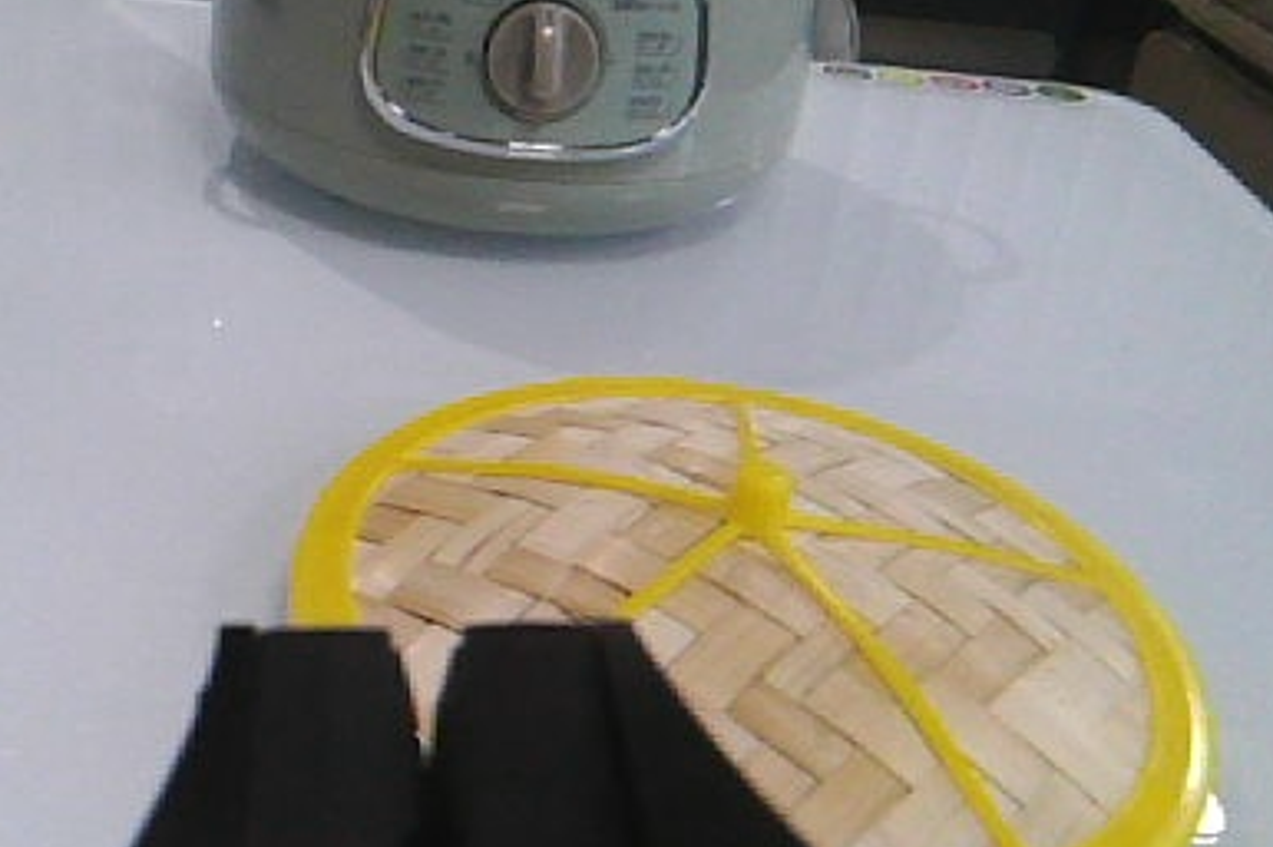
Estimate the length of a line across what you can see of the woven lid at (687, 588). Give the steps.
Real size ≈ 21.3 cm
Endpoints: (378, 445), (1194, 823)
Apparent size = √((1194 − 378)² + (823 − 445)²) = 899 px
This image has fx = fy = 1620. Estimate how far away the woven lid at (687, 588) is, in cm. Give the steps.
Depth = focal length × real size / apparent size = 1620 × 21.3 / 899 = 38.4 cm
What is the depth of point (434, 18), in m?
0.557
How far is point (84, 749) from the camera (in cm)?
36.1
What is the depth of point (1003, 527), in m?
0.430
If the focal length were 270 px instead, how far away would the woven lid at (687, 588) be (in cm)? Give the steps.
Depth = focal length × real size / apparent size = 270 × 21.3 / 899 = 6.4 cm
